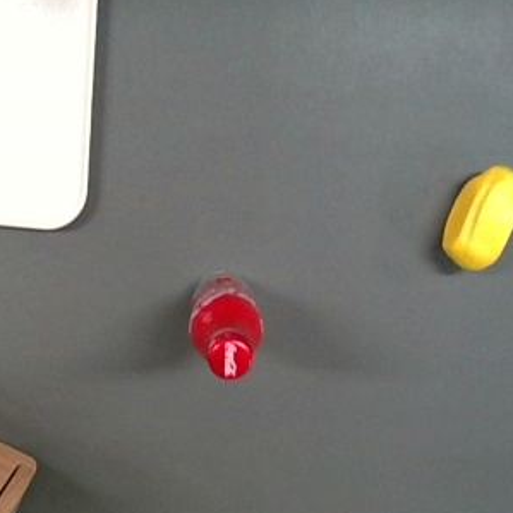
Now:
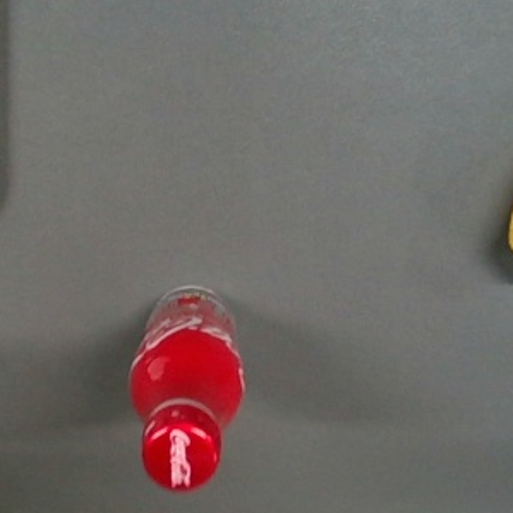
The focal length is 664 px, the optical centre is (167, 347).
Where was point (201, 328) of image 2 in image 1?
[236, 293]
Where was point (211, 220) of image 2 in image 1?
[238, 226]
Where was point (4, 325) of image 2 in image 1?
[90, 296]
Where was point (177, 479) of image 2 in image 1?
[228, 372]
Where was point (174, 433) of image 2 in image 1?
[226, 344]
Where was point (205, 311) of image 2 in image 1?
[236, 285]
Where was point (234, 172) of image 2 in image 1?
[255, 193]
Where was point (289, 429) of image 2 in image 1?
[288, 375]
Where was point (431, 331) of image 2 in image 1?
[389, 307]
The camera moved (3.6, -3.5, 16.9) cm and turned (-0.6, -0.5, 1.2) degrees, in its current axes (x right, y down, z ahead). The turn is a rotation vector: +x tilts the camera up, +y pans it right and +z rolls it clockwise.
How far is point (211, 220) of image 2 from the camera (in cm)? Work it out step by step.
In image 1: (238, 226)
Lens distortion: small
Corrected for the turn = (238, 226) rotated by (0.6, 0.5, -1.2) degrees = (241, 217)
Shift in x = 241 - 211 = 30 px
Pixels from centre = 241 - 167 = 74 px
Depth = (focal length * move right - pixels from centre * move ahead) / shift = (664 * 3.6 - 74 * 16.9) / 30 = (2390.4 - 1250.6) / 30 = 1139.8 / 30 = 38.0 cm
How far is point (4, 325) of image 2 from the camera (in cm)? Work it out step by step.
In image 1: (90, 296)
Lens distortion: small
Corrected for the turn = (90, 296) rotated by (0.6, 0.5, -1.2) degrees = (95, 291)
Shift in x = 95 - 4 = 91 px
Pixels from centre = 95 - 167 = -72 px
Depth = (focal length * move right - pixels from centre * move ahead) / shift = (664 * 3.6 - (-72) * 16.9) / 91 = (2390.4 - (-1216.8)) / 91 = 3607.2 / 91 = 39.6 cm
